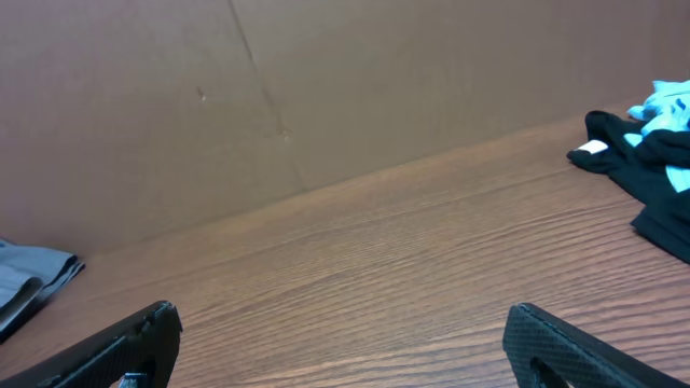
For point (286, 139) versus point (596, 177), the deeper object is point (286, 139).
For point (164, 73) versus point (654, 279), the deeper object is point (164, 73).
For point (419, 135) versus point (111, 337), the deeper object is point (419, 135).
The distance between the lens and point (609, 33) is 0.53 metres.
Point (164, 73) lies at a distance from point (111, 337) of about 0.57 metres.
